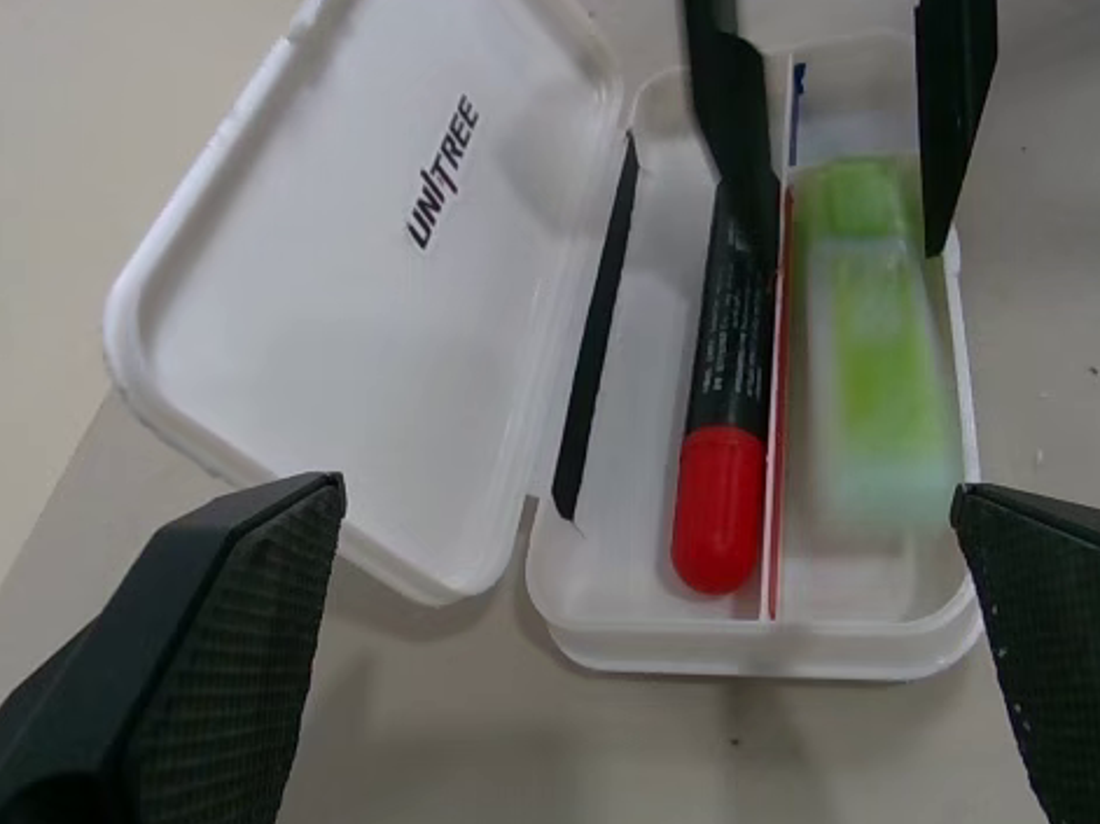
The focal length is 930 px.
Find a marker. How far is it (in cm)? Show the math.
Position in the image: (720, 479)
Opposite edges: (692, 388), (766, 393)
Size in pixels = √((766 − 692)² + (393 − 388)²) = 74 px
Physical size ≈ 1.5 cm
Depth = focal length × physical size / size in pixels = 930 × 1.5 / 74 = 18.9 cm
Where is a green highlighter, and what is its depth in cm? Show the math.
Position in the image: (881, 412)
Opposite edges: (806, 352), (936, 342)
Size in pixels = √((936 − 806)² + (352 − 342)²) = 130 px
Physical size ≈ 2.6 cm
Depth = focal length × physical size / size in pixels = 930 × 2.6 / 130 = 18.6 cm
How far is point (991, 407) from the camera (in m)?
0.180
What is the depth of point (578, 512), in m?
0.191
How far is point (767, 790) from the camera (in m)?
0.150
